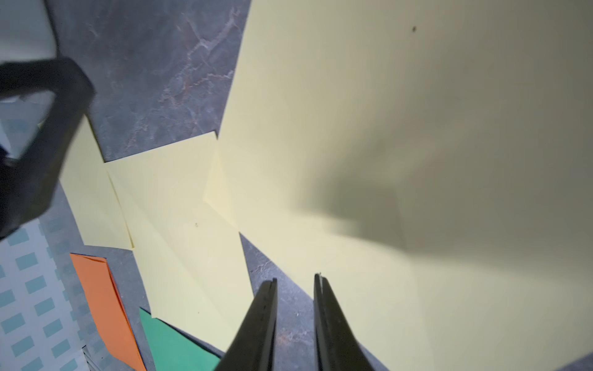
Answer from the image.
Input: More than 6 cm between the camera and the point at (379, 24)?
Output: yes
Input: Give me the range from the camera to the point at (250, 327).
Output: about 7.1 cm
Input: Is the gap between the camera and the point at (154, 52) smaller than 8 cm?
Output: no
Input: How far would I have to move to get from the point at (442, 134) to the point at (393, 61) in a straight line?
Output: about 3.4 cm
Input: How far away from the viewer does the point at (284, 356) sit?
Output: about 16.2 cm
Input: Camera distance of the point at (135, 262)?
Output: about 26.3 cm
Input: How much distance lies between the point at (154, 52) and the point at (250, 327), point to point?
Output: about 18.6 cm
